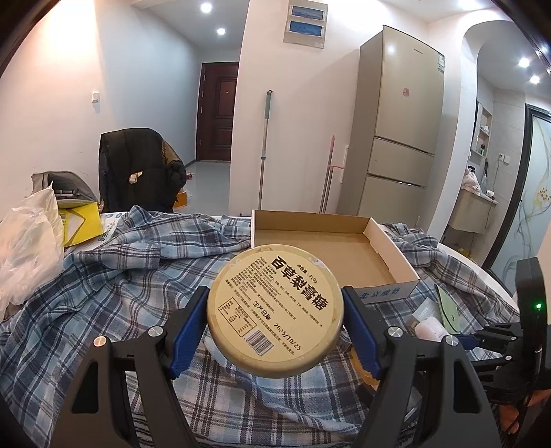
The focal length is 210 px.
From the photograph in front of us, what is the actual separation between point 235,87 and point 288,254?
4.362 meters

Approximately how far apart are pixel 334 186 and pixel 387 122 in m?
0.774

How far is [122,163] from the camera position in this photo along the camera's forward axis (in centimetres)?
105.7

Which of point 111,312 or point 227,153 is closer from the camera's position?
point 111,312

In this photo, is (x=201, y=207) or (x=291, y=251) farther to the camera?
(x=201, y=207)

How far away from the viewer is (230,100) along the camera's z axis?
348.1 cm

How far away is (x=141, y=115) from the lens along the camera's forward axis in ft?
6.020

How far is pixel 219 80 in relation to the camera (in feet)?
10.737

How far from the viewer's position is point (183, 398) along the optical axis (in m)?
0.132

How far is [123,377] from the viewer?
54 mm

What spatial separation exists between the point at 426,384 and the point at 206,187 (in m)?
2.931

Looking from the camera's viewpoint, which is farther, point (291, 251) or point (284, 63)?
point (284, 63)

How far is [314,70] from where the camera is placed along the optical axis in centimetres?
125.9

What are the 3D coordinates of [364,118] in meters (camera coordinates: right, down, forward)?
(0.618, -0.792, 1.213)

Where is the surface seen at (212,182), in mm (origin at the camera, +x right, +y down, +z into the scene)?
(-917, -732, 2931)

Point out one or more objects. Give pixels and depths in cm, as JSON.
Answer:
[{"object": "plaid cloth", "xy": [131, 282], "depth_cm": 24.0}]

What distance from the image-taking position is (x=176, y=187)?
4.306 feet

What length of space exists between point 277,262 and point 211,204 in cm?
229.4
